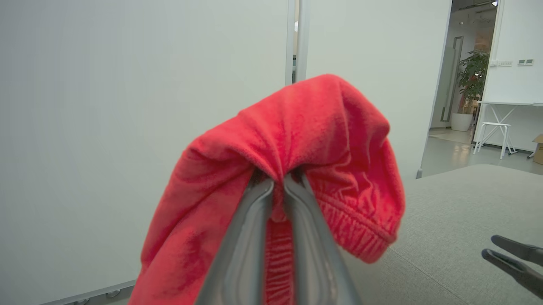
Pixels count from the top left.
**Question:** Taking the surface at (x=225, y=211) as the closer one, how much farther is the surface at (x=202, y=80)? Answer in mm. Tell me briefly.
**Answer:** Something like 514mm.

